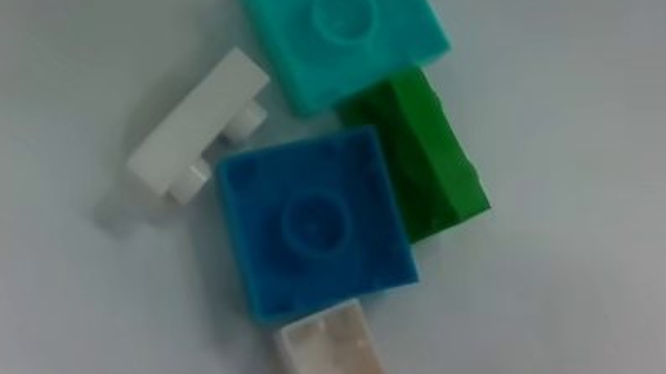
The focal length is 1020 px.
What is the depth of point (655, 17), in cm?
22.1
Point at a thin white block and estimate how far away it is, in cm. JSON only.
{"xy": [218, 108], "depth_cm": 19.4}
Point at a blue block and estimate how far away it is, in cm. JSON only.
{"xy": [319, 238], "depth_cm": 19.6}
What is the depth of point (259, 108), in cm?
19.9
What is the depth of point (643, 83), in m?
0.218
